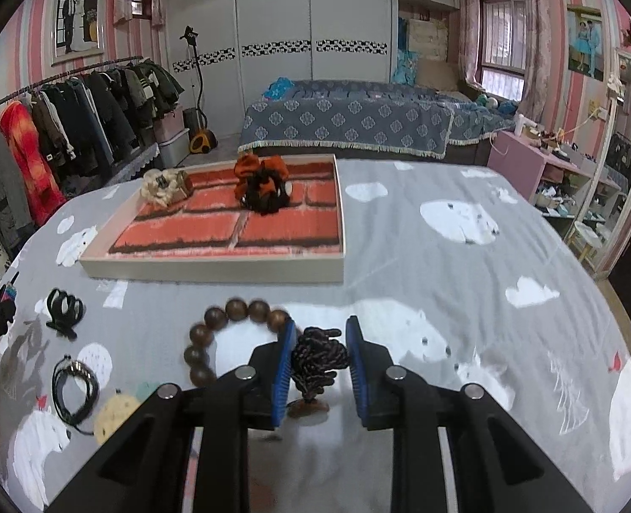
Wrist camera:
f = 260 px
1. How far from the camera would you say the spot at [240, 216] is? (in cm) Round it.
33cm or so.
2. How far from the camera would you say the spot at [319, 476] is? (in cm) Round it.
12cm or so.
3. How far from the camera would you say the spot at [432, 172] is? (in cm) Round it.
41cm or so.
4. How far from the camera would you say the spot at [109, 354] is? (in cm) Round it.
18cm or so.
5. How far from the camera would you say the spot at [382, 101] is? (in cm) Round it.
132cm or so.
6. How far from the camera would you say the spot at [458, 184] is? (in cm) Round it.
37cm or so.
